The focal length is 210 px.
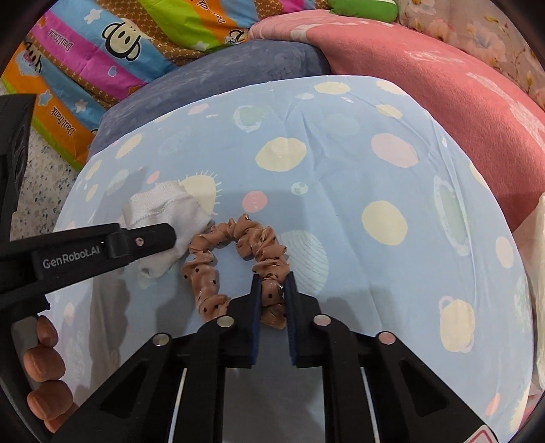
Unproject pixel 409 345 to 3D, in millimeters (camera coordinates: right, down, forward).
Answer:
(79, 67, 90)

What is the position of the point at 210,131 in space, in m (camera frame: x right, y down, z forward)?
(-0.075, -0.116, 0.223)

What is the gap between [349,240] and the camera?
13.0cm

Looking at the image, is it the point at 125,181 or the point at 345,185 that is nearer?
the point at 345,185

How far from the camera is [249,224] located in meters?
0.135

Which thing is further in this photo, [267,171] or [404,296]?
[267,171]

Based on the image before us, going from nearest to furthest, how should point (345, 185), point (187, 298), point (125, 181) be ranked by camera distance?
point (187, 298) < point (345, 185) < point (125, 181)

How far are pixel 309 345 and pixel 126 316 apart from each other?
0.490 feet

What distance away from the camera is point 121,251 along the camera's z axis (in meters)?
0.091

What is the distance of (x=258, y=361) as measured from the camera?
0.104m

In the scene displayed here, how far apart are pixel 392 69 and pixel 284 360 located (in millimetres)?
476

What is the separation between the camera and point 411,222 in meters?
0.127

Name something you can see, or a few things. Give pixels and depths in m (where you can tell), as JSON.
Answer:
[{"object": "striped monkey-print quilt", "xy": [112, 44]}, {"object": "brown dotted scrunchie", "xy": [238, 262], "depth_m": 0.136}, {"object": "pink blanket", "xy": [425, 89], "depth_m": 0.236}]

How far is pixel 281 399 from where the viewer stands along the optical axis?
0.090 metres

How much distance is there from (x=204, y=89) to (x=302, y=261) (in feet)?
1.573

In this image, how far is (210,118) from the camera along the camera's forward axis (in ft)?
0.795

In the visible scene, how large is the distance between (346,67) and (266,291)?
549 mm

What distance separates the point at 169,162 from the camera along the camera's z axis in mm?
211
